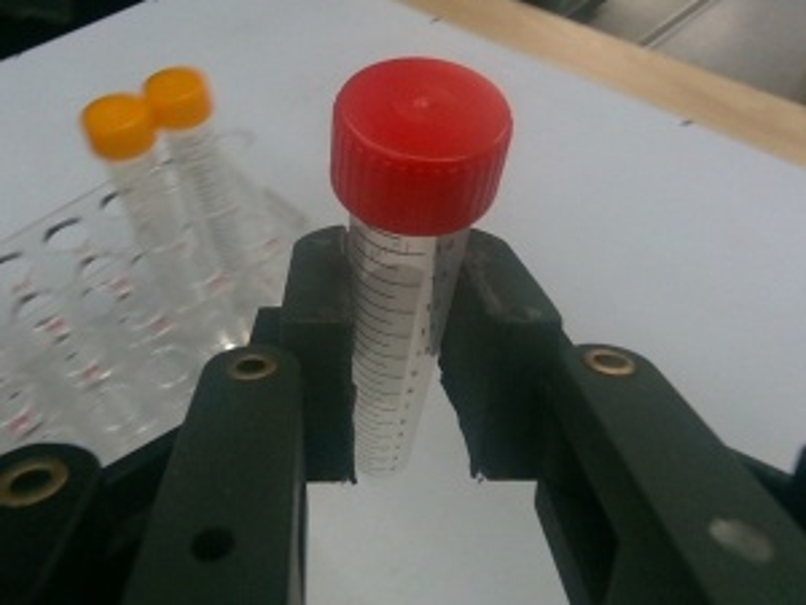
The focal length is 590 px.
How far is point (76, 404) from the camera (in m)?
0.176
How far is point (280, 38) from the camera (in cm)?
43.8
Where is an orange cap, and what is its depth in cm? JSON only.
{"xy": [178, 95], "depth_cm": 18.2}
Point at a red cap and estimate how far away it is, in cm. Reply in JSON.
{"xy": [423, 119], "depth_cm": 6.1}
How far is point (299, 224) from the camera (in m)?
0.212
